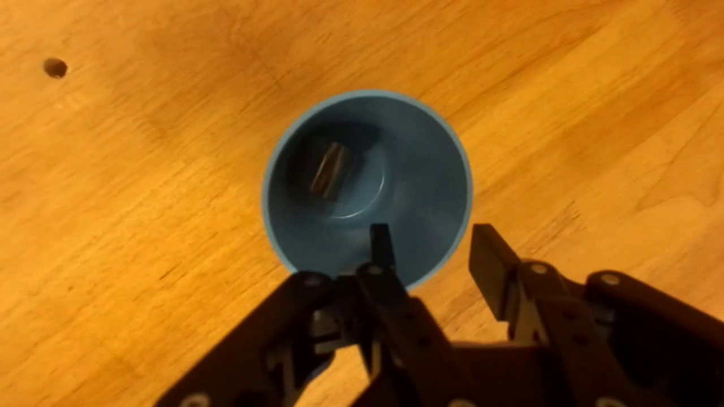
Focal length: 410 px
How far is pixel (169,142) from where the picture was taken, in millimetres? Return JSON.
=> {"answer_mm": 211}
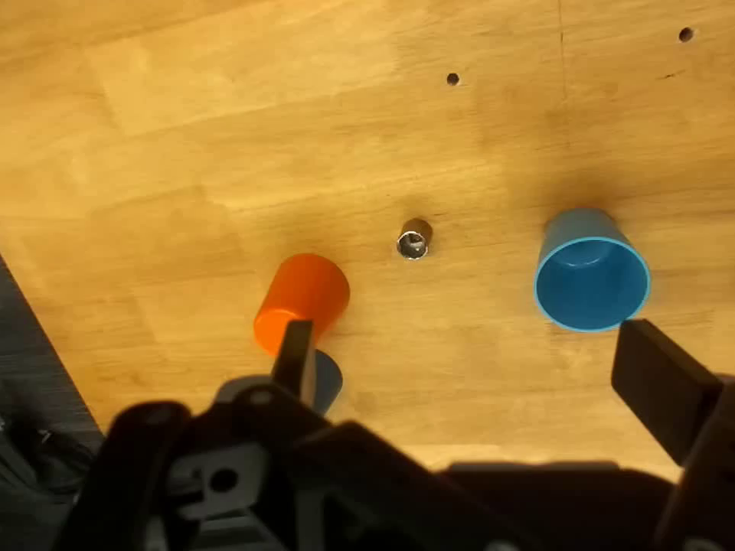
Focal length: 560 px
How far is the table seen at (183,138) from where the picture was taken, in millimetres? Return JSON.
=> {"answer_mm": 513}
